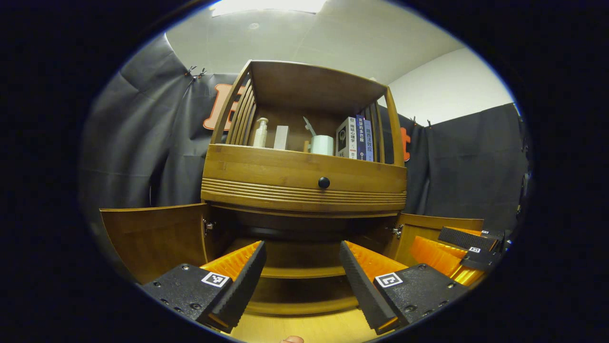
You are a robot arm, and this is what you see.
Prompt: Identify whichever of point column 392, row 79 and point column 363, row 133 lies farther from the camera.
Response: point column 392, row 79

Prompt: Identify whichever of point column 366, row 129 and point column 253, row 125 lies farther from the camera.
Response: point column 253, row 125

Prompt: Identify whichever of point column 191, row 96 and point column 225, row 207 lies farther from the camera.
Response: point column 191, row 96

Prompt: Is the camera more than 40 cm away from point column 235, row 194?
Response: no

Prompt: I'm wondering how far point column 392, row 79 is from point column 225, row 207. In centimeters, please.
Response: roughly 204.0 cm

